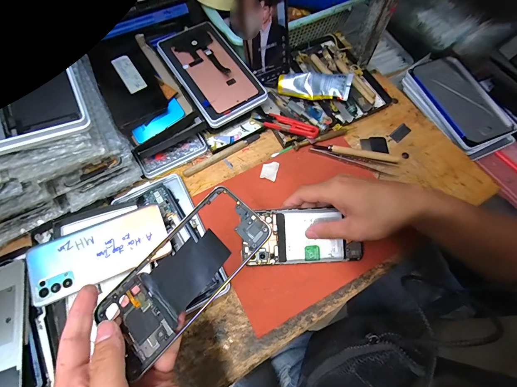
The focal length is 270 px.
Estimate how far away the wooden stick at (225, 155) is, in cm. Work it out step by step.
Edge pixels: (183, 175), (259, 135)
Physical span across the line of sight ≈ 13.4 cm
Apparent span = √((259 - 183)² + (175 - 135)²) = 86 px
Distance from the camera = focal length · physical span / apparent span = 270 · 13.4 / 86 = 42.1 cm
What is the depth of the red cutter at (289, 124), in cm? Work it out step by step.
Edge pixels: (253, 116), (318, 133)
Physical span across the line of sight ≈ 10.6 cm
Apparent span = √((318 - 253)² + (133 - 116)²) = 67 px
Distance from the camera = focal length · physical span / apparent span = 270 · 10.6 / 67 = 42.7 cm
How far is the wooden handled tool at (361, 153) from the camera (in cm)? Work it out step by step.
Edge pixels: (312, 146), (400, 159)
Physical span across the line of sight ≈ 13.7 cm
Apparent span = √((400 - 312)² + (159 - 146)²) = 89 px
Distance from the camera = focal length · physical span / apparent span = 270 · 13.7 / 89 = 41.6 cm
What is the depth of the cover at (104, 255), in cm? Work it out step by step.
Edge pixels: (29, 280), (166, 230)
Physical span across the line of sight ≈ 17.5 cm
Apparent span = √((166 - 29)² + (280 - 230)²) = 146 px
Distance from the camera = focal length · physical span / apparent span = 270 · 17.5 / 146 = 32.4 cm
